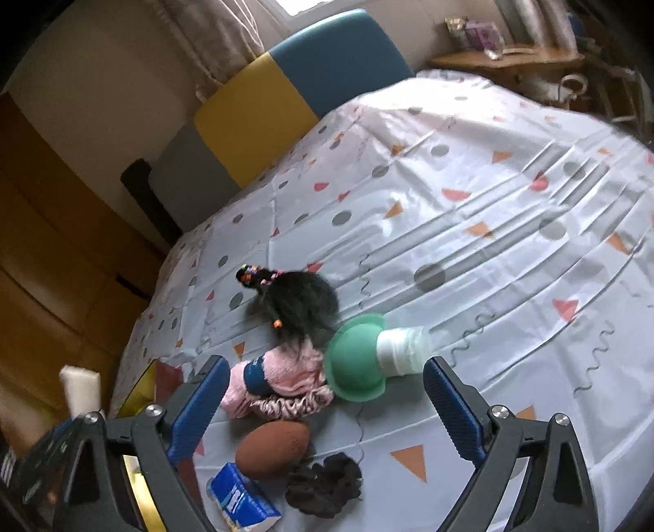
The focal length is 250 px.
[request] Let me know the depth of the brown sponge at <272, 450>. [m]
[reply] 0.161 m.
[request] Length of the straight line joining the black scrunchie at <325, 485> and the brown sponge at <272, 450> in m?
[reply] 0.050 m.
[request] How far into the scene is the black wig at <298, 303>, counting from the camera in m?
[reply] 0.230 m.
